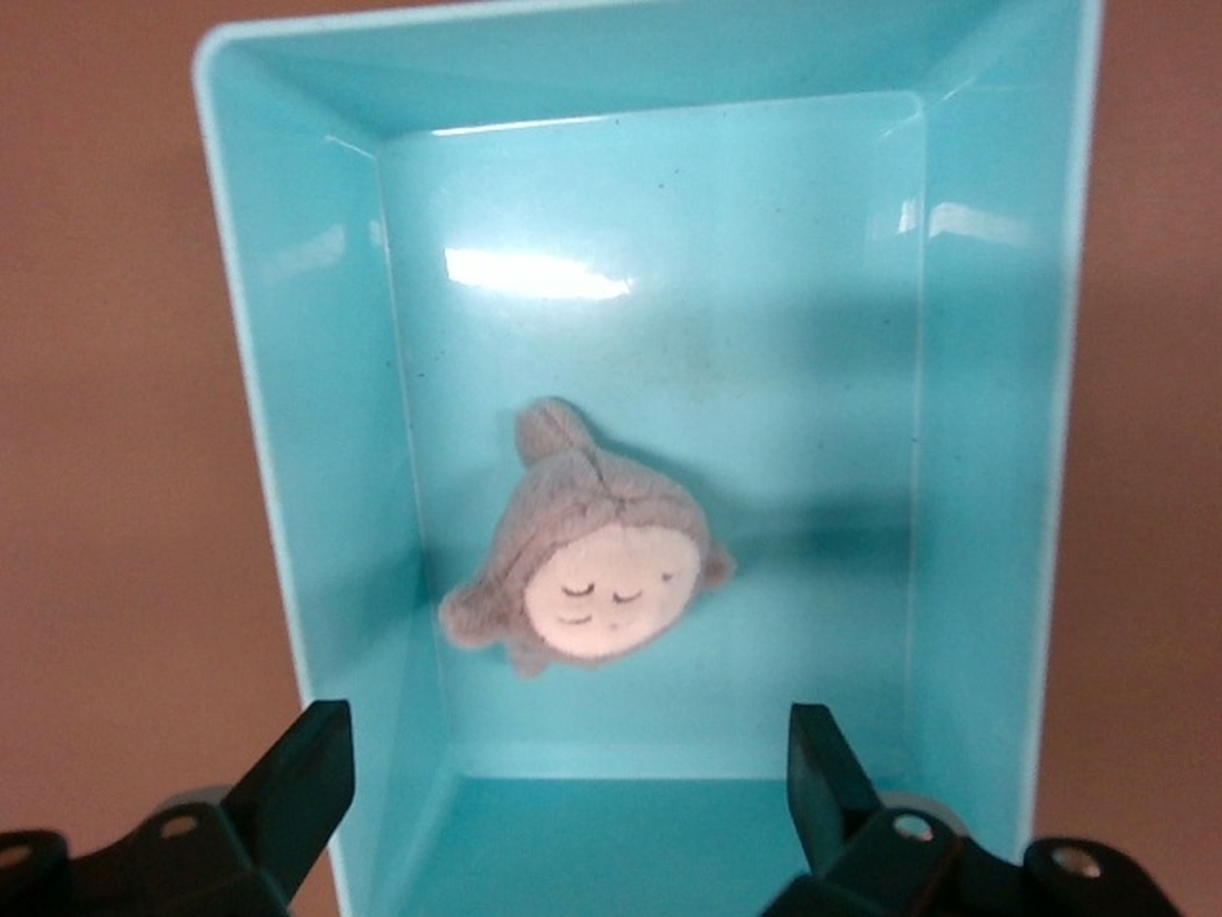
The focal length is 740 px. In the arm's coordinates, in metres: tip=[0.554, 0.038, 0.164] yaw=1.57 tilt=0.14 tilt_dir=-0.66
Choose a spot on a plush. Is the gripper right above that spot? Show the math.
Plush: pixel (604, 553)
Where the gripper would land: (612, 586)
Error right in the image ~ -0.002 m
Error up in the image ~ 0.012 m
Image right, in the arm's axes = (cos(yaw), sin(yaw)) = (cos(1.57), sin(1.57)) = (0.001, 1.000)
Image up, in the arm's axes = (-sin(yaw), cos(yaw)) = (-1.000, 0.001)
Move = error right * image right + error up * image up = -0.002 * (0.001, 1.000) + 0.012 * (-1.000, 0.001) = (-0.012, -0.002) m
Target = tip + move = (0.554, 0.038) + (-0.012, -0.002) = (0.542, 0.036) m
Distance to move = sqrt((-0.012)**2 + (-0.002)**2) = 0.012 m
Lined up (within 0.02 m)? 0.012 < 0.02, so yes
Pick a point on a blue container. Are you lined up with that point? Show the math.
Blue container: pixel (766, 230)
Where the gripper would land: (612, 586)
Error right in the image ~ 0.060 m
Error up in the image ~ 0.126 m
Image right, in the arm's axes = (cos(yaw), sin(yaw)) = (cos(1.57), sin(1.57)) = (0.001, 1.000)
Image up, in the arm's axes = (-sin(yaw), cos(yaw)) = (-1.000, 0.001)
Move = error right * image right + error up * image up = 0.060 * (0.001, 1.000) + 0.126 * (-1.000, 0.001) = (-0.126, 0.060) m
Target = tip + move = (0.554, 0.038) + (-0.126, 0.060) = (0.428, 0.098) m
Distance to move = sqrt((-0.126)**2 + 0.060**2) = 0.140 m
Lined up (within 0.02 m)? 0.140 >= 0.02, so no
